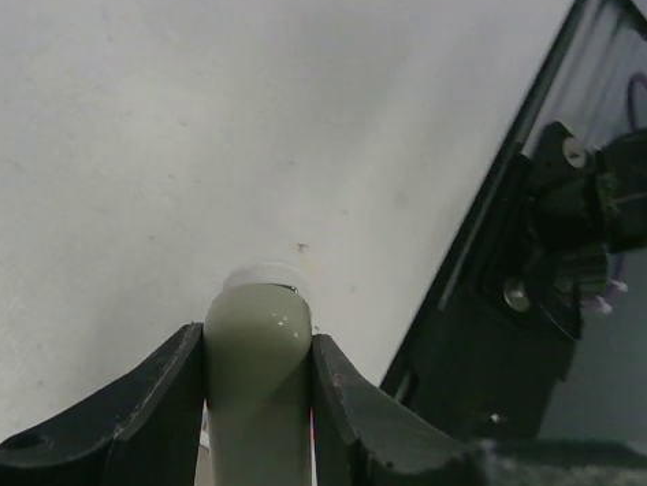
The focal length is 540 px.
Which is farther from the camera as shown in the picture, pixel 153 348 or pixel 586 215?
pixel 586 215

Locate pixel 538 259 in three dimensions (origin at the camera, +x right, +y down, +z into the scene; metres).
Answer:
(0.184, 0.015, 0.481)

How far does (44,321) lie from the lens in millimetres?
288

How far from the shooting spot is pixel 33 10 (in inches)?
12.46

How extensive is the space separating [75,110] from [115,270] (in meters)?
0.10

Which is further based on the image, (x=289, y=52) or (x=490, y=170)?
(x=490, y=170)

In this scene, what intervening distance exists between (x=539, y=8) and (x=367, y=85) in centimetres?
24.4

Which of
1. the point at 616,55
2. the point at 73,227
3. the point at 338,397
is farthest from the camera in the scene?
the point at 616,55

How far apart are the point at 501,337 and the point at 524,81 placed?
9.66 inches

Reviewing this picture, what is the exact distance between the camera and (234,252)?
35.4cm

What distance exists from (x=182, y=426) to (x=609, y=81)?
62.9 cm

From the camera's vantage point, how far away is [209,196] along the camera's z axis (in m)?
0.35

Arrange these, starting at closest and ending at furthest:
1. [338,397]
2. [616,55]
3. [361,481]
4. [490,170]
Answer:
[361,481], [338,397], [490,170], [616,55]

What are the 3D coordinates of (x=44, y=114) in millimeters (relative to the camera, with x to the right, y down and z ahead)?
(-165, -76, 309)

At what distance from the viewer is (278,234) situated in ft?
1.22

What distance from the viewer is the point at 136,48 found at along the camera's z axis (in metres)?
0.34

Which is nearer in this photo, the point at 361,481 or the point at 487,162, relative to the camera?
the point at 361,481

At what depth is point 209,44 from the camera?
1.221 ft

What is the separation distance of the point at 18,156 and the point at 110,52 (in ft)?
0.29

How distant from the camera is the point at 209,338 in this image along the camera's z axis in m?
0.13

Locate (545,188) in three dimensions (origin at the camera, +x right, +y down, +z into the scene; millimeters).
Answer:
(189, -46, 483)

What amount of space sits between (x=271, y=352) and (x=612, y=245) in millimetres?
377

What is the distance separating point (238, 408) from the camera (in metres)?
0.13
